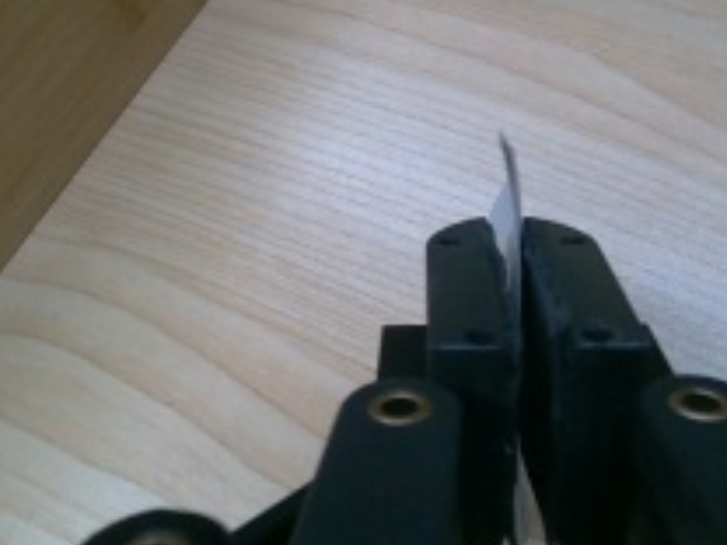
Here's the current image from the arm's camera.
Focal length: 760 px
Query: From this vantage point, how far off is point (606, 487)?
Result: Point (606, 487) lies at roughly 7.8 cm from the camera.
Query: Tell me the distance between the camera and point (655, 246).
Result: Point (655, 246) sits 15.8 cm from the camera.
Query: Depth estimate for point (246, 420), please.
Result: From where the picture was taken, point (246, 420) is about 16.8 cm away.
Query: Can you tell how far point (379, 193) is from the camera?
Result: Measured from the camera, point (379, 193) is 18.3 cm away.
